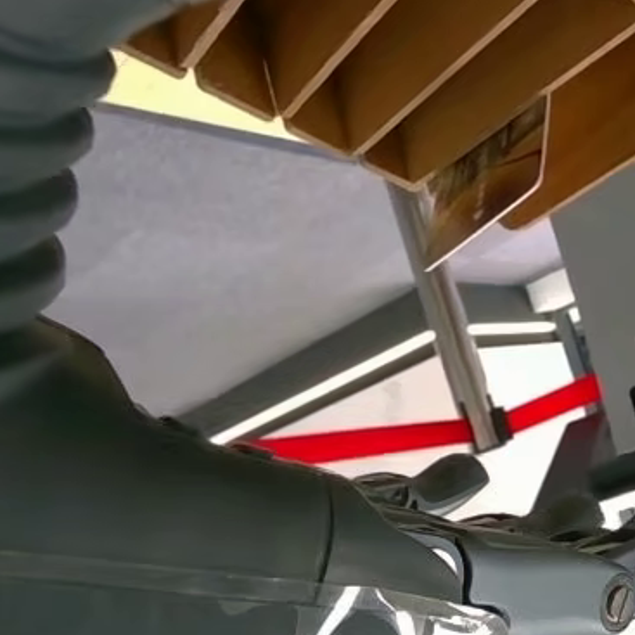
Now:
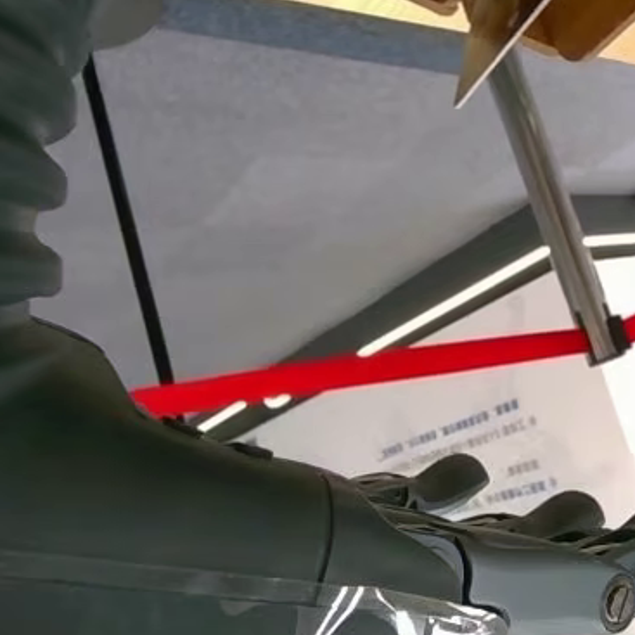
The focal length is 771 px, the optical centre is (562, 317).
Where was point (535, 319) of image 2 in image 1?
[413, 406]
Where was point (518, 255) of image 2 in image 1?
[398, 340]
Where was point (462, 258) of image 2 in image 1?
[341, 342]
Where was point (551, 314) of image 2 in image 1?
[430, 402]
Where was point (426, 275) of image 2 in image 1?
[301, 358]
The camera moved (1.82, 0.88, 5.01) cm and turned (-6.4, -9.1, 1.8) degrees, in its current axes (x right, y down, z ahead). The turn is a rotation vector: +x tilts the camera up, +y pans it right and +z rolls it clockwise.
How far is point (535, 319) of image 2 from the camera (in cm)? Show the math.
Same point in image 1: (413, 406)
Lens distortion: small
Without the rotation = (413, 406) rotated by (6.4, 9.1, -1.8) degrees = (539, 321)
Parallax in x = 539 − 535 = 4 px, too small to triangulate
Estimated depth ≈ 321.6 cm
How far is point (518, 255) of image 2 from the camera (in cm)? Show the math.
Same point in image 1: (398, 340)
Lens distortion: small
Without the rotation = (398, 340) rotated by (6.4, 9.1, -1.8) degrees = (522, 257)
Parallax in x = 522 − 518 = 4 px, too small to triangulate
Estimated depth ≈ 326.2 cm
